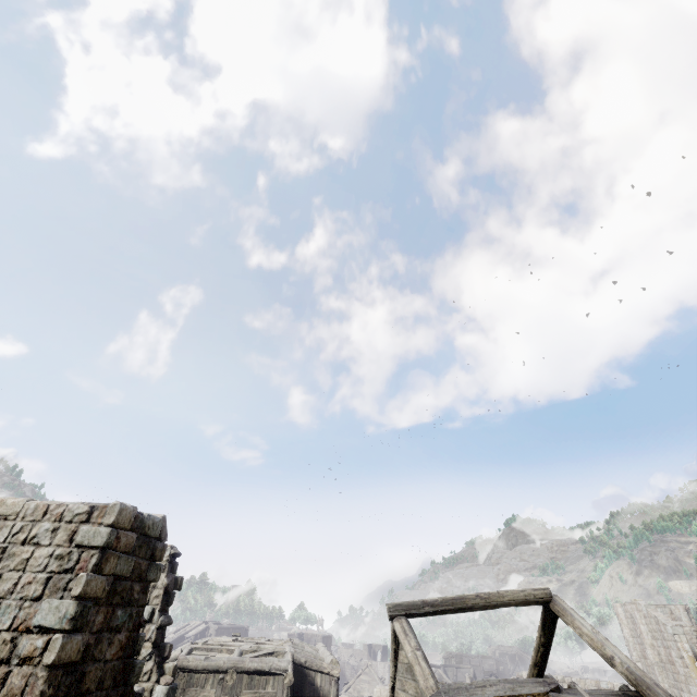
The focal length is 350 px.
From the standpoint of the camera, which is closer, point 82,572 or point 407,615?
point 82,572

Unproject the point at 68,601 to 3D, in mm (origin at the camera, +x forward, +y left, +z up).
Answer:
(5988, 4819, -4351)

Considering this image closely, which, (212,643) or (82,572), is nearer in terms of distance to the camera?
(82,572)

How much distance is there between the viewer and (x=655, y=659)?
28469 millimetres

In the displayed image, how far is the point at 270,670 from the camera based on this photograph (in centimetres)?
1403

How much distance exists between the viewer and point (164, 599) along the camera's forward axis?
1084 cm

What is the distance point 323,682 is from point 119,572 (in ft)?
47.2

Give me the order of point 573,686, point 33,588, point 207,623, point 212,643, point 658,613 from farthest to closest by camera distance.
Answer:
point 207,623
point 658,613
point 212,643
point 573,686
point 33,588

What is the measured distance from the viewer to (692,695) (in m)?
24.4

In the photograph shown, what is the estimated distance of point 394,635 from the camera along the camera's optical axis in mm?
10406

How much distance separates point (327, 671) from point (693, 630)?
28.8m

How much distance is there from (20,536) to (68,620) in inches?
85.1

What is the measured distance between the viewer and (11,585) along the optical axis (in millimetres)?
6277

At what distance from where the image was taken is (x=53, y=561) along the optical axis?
6441mm

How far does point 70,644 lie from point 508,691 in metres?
8.57

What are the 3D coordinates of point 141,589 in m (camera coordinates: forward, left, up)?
(7.47, 4.45, -5.17)

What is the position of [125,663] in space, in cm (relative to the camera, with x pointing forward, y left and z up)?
(701, 448, -634)

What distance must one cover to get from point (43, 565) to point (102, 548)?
3.56 ft

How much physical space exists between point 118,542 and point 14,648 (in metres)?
1.84

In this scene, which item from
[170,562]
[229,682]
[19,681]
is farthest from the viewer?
[229,682]

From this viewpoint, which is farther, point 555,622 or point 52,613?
point 555,622

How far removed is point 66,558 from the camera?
6.45 meters

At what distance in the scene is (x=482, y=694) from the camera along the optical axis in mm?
7406
